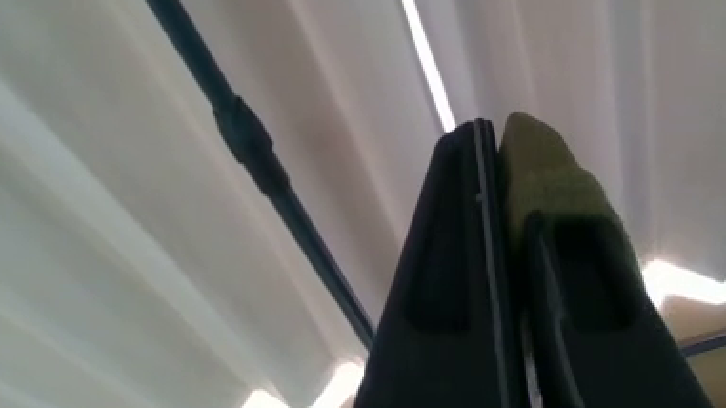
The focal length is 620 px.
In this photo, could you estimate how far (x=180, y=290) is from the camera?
0.930 metres

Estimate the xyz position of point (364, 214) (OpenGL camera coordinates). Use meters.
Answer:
(0.003, -0.013, -0.906)

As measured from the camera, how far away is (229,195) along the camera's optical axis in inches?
32.71

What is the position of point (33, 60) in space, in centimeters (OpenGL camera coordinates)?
(-30.5, 13.6, -61.7)

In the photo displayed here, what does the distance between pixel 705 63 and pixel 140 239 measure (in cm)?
73.9

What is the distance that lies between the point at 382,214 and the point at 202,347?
16.34 inches

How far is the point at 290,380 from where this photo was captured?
117.1cm

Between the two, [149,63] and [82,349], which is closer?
[149,63]

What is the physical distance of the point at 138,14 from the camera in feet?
2.003

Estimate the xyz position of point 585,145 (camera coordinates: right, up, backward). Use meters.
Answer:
(0.298, 0.079, -0.808)

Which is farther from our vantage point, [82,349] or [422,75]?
[82,349]

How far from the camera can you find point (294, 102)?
731mm

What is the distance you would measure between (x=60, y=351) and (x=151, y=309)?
0.153m

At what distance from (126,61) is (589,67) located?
502 millimetres

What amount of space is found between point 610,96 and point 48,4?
23.62 inches

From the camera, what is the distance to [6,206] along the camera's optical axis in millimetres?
793

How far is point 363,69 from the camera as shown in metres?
0.702

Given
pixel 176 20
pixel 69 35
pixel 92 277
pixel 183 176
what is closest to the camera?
pixel 176 20

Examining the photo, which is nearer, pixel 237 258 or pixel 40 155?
pixel 40 155

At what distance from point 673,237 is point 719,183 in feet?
0.504

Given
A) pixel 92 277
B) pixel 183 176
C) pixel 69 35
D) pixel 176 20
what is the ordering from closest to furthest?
pixel 176 20 → pixel 69 35 → pixel 183 176 → pixel 92 277

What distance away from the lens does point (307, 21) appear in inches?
26.31

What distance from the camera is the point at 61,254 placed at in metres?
0.872
